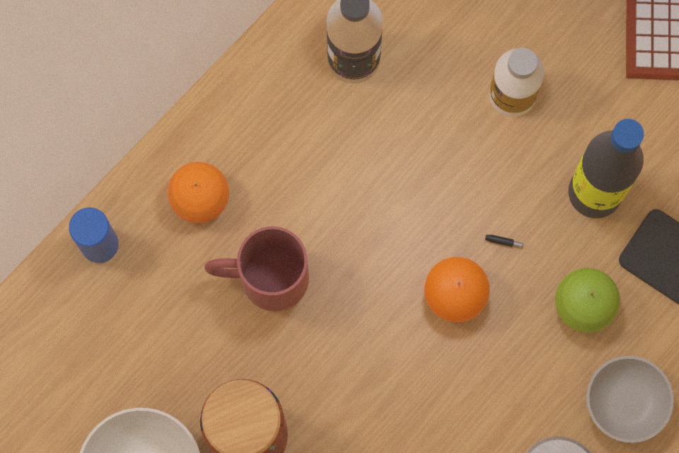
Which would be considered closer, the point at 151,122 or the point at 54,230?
the point at 54,230

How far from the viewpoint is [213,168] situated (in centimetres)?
191.2

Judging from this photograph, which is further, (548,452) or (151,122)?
(151,122)

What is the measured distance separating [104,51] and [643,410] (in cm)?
117.9

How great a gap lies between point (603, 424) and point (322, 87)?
0.480 meters

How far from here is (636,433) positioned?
1882 millimetres

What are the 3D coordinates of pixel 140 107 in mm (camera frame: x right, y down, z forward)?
(-303, -180, 2718)

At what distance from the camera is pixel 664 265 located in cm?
192.8

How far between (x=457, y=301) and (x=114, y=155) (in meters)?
0.973

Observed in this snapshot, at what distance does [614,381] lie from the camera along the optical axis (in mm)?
1903

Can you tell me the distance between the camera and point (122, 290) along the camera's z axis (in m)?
1.931

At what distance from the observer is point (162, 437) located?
1.884 m

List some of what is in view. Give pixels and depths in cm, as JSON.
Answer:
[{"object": "plug", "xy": [503, 241], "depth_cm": 193.4}]

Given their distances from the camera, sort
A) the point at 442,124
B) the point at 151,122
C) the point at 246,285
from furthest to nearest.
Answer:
the point at 151,122 → the point at 442,124 → the point at 246,285

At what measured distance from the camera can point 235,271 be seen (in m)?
1.908

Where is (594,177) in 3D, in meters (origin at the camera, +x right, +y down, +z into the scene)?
(0.259, -0.050, 1.814)

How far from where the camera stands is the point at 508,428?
1897mm

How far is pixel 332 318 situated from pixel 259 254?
4.14 inches
